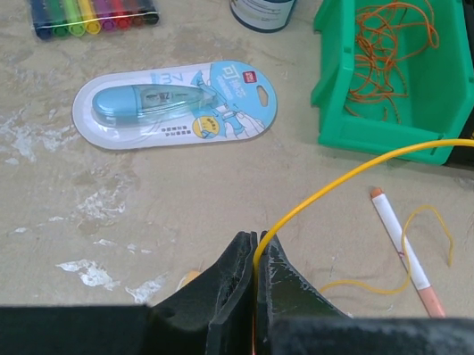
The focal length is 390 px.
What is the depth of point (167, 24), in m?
0.35
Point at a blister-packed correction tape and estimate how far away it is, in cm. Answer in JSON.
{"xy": [201, 103], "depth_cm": 32.2}
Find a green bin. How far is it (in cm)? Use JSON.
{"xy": [437, 106], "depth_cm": 34.8}
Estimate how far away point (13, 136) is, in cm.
28.4
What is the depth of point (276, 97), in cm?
35.7
